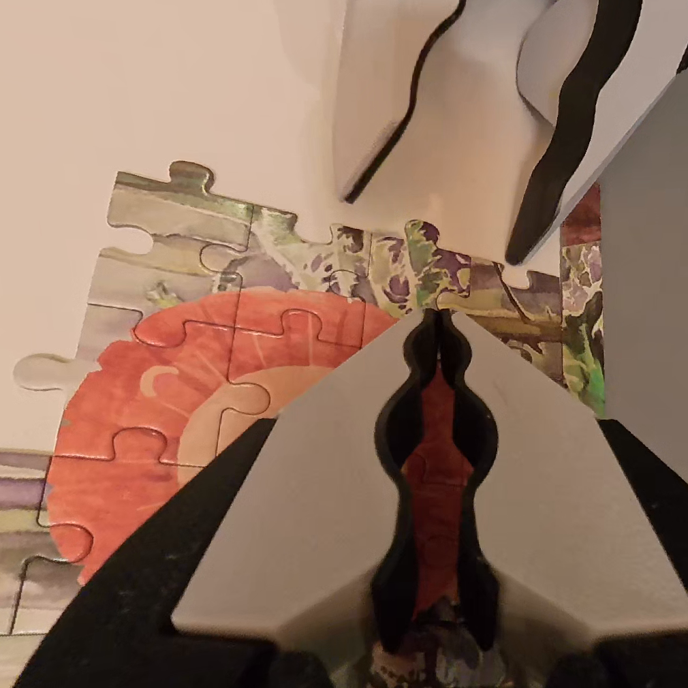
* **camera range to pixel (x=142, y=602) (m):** 0.071
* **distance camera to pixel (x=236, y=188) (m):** 0.153
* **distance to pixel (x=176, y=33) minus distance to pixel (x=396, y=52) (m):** 0.041
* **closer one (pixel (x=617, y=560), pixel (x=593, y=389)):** pixel (x=617, y=560)
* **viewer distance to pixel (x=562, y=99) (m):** 0.145
